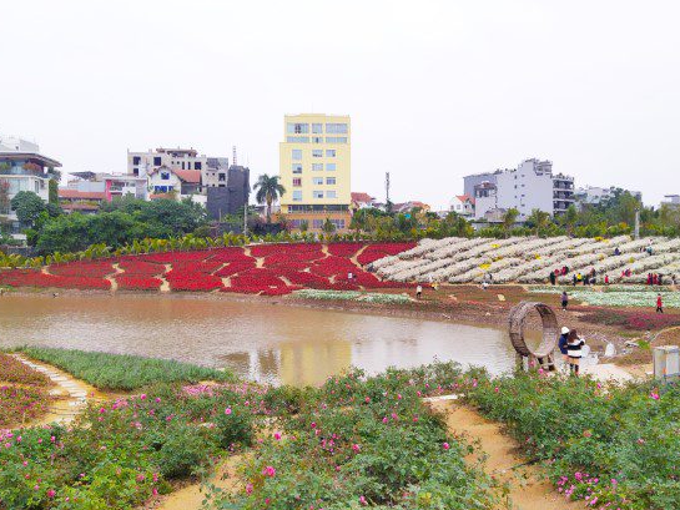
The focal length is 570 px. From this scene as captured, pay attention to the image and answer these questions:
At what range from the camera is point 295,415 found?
11.8 meters

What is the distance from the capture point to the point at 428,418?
9.94 metres

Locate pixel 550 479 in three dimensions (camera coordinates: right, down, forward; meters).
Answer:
(2.84, 3.03, 7.64)

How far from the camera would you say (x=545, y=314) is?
1653 cm

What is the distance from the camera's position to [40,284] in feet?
164

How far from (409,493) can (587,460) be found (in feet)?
8.95

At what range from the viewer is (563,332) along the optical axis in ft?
57.9

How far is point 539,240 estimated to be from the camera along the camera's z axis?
194 ft

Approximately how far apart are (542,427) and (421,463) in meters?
2.25

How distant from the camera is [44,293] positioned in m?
48.2

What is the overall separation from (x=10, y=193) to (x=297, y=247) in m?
37.7

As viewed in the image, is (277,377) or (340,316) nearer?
(277,377)

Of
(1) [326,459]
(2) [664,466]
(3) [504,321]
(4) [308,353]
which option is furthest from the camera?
(3) [504,321]

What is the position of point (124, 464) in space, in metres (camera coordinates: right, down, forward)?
(-3.10, 3.02, 8.41)

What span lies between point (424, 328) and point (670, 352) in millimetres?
18300

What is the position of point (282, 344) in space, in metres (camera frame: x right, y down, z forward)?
(-2.50, 3.94, 25.27)

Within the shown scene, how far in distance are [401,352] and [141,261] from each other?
141 ft

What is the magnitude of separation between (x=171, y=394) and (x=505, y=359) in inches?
521

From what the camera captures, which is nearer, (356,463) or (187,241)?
(356,463)

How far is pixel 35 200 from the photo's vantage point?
70831 mm

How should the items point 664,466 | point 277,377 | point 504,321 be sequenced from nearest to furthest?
point 664,466 < point 277,377 < point 504,321

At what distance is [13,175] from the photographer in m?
73.3

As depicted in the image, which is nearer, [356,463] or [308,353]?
[356,463]
